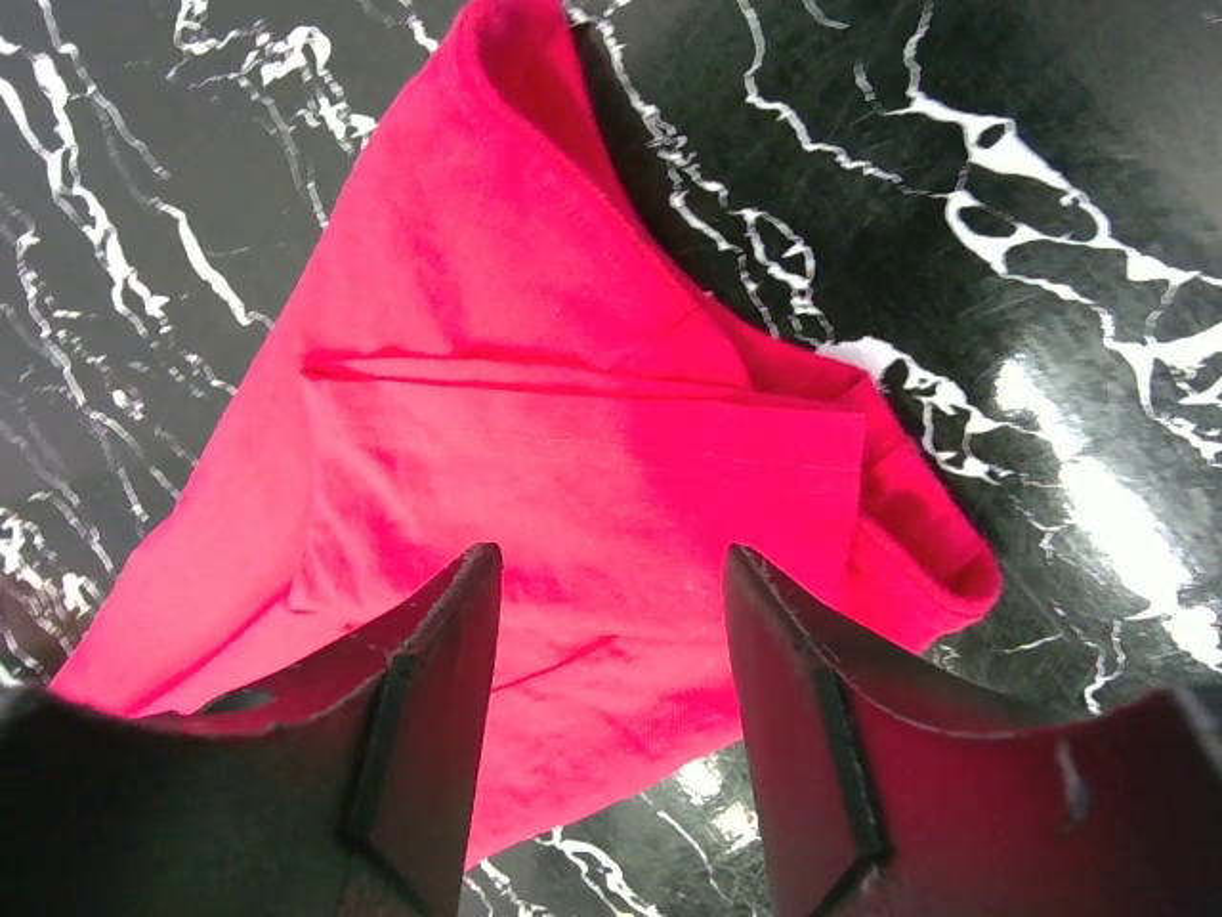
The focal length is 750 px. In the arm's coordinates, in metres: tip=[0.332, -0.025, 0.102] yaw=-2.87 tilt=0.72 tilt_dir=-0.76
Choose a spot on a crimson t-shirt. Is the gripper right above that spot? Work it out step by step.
Crimson t-shirt: at (575, 383)
Where the gripper would land: (714, 476)
Offset right in the image ≈ -0.045 m
Offset up in the image ≈ 0.023 m
Image right, in the arm's axes = (cos(yaw), sin(yaw)) = (cos(-2.87), sin(-2.87)) = (-0.963, -0.268)
Image up, in the arm's axes = (-sin(yaw), cos(yaw)) = (0.268, -0.963)
Move = offset right × image right + offset up × image up = -0.045 × (-0.963, -0.268) + 0.023 × (0.268, -0.963) = (0.049, -0.010) m
Target = tip + move = (0.332, -0.025) + (0.049, -0.010) = (0.381, -0.035) m
Distance to move = √(0.049² + (-0.010)²) = 0.050 m
Lined up (within 0.02 m)? 0.050 ≥ 0.02, so no
